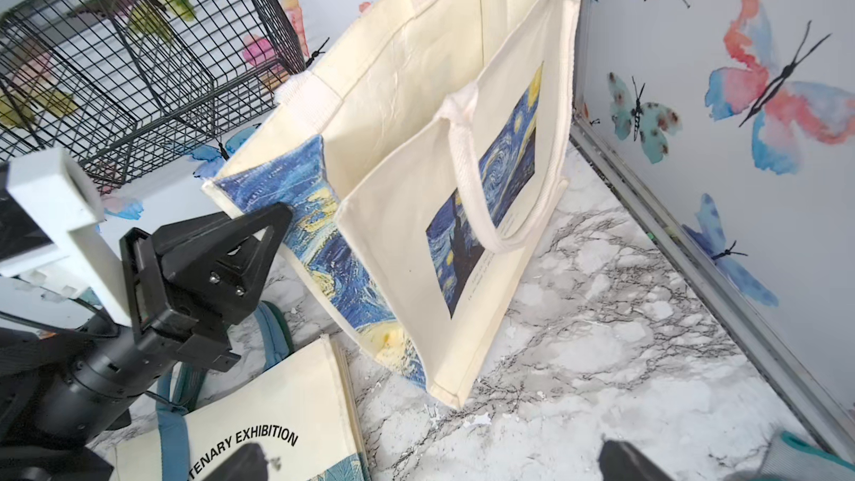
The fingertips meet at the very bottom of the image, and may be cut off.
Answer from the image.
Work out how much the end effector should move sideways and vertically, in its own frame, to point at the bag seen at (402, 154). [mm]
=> 14 millimetres left, 49 millimetres up.
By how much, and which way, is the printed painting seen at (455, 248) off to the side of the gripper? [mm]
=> 24 millimetres right.
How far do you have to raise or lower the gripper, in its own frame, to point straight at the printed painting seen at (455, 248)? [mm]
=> 39 millimetres down.
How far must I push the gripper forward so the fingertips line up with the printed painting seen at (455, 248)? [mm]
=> ~218 millimetres.
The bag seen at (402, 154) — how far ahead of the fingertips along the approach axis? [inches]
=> ~5.8 inches.
